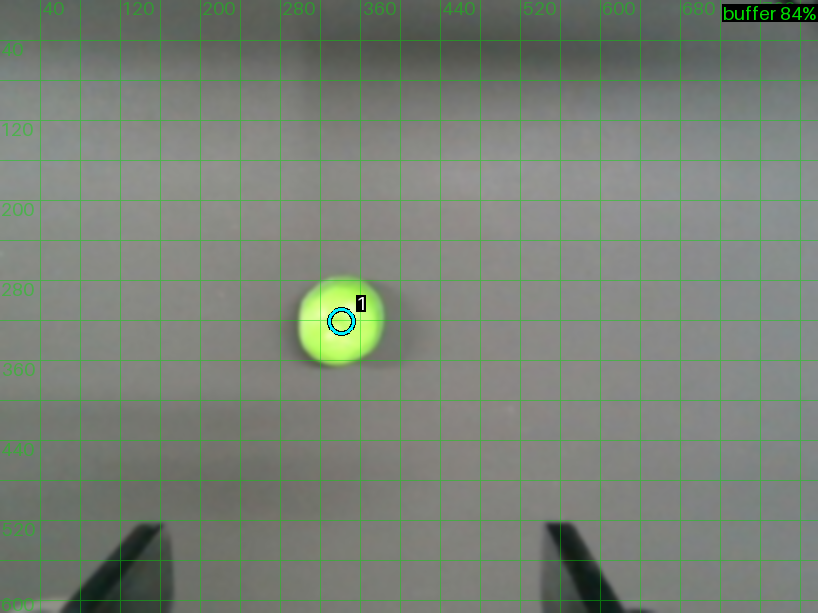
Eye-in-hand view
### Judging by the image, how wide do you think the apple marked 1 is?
7.5 centimetres

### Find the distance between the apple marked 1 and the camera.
51.9 centimetres

